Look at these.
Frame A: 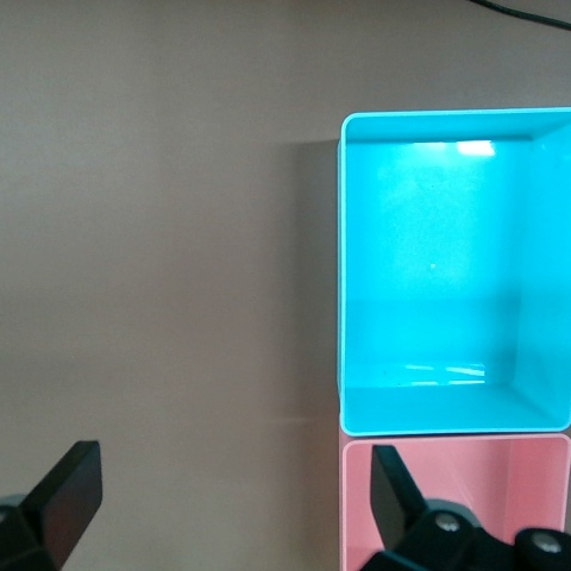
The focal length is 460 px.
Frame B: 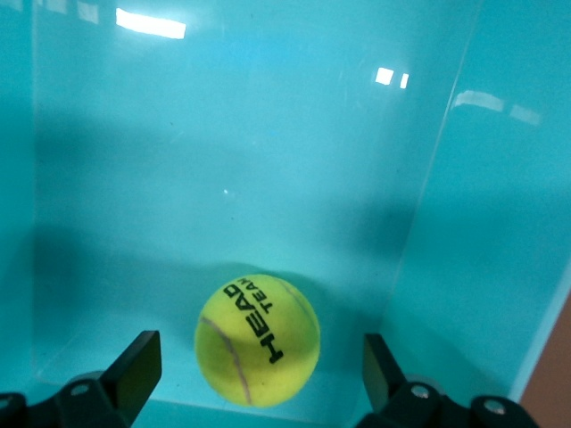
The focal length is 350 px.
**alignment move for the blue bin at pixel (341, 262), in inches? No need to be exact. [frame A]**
3 right / 2 up

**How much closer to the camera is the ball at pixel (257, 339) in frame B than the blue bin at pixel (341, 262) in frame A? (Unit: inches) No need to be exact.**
12

